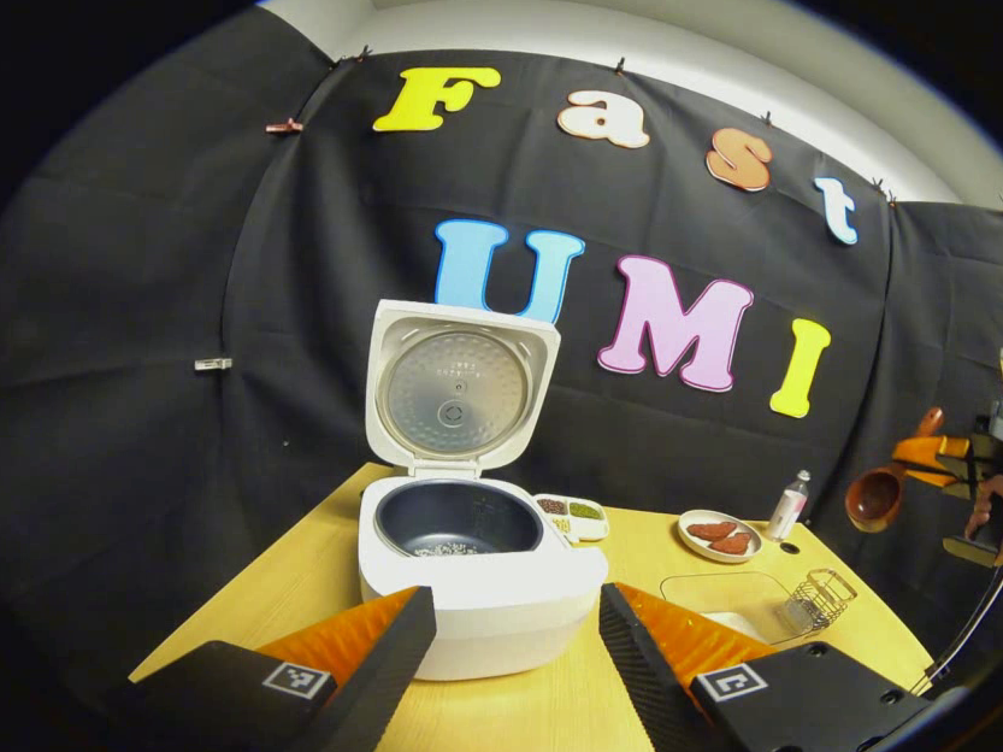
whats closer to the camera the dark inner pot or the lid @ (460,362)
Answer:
lid
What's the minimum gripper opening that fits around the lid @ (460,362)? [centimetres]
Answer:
22.9
